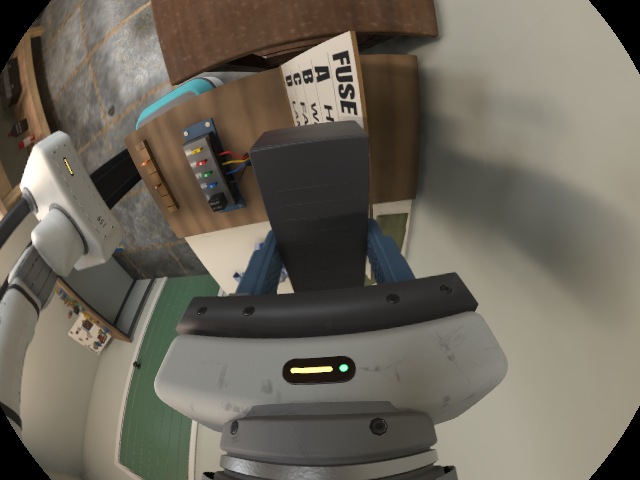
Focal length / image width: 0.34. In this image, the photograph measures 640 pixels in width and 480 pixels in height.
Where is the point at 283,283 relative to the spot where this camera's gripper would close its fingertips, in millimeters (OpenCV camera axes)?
(-116, 140, 499)

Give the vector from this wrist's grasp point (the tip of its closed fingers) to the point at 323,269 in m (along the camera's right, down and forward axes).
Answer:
(0.000, 0.025, -0.006)

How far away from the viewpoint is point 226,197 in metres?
0.39

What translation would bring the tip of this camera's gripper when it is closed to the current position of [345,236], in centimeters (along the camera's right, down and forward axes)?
(1.4, 0.2, -2.8)

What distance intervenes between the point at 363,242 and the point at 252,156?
0.282 feet

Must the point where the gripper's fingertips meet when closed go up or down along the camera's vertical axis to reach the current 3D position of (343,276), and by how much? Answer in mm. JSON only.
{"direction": "down", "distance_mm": 32}

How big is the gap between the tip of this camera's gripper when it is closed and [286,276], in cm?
44.2

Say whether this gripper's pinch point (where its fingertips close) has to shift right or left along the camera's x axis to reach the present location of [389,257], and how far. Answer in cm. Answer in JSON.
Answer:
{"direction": "right", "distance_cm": 3.4}

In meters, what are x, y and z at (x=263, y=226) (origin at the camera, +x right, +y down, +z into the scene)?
(-0.135, -0.032, 0.507)

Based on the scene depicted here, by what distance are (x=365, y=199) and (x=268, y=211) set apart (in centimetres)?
5.5

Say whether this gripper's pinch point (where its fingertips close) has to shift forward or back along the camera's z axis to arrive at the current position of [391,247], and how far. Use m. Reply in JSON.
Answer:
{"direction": "back", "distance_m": 0.046}

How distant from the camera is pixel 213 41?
169 millimetres

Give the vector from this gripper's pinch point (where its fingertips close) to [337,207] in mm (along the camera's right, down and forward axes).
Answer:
(8, -14, -43)

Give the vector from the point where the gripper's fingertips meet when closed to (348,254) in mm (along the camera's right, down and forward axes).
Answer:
(17, 14, -16)

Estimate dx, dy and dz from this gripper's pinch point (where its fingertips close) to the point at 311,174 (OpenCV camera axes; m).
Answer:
(-0.007, -0.029, -0.057)

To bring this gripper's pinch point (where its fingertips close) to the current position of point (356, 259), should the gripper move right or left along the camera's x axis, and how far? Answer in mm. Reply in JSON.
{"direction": "right", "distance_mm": 23}

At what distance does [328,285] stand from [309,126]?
0.387 feet

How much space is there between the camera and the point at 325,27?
0.17m

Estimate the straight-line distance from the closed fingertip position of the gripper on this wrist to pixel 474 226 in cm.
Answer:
23.0

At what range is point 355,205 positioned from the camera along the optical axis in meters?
0.12
